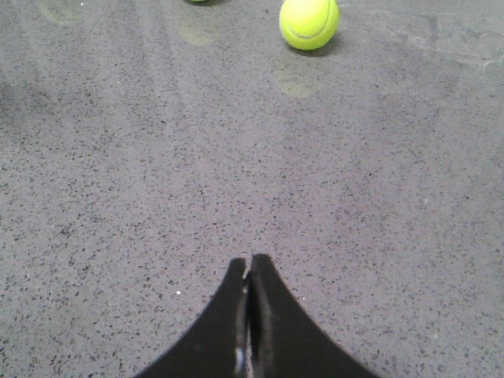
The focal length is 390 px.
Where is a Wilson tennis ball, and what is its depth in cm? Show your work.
Location: (309, 21)
Opposite edges: (280, 25), (337, 25)
Size in pixels = 337 - 280 = 57 px
Actual size ≈ 6.3 cm
Depth = focal length * actual size / size in pixels = 390 * 6.3 / 57 = 43.1 cm
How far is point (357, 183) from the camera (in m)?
0.322
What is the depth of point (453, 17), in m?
0.547
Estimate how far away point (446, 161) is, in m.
0.346
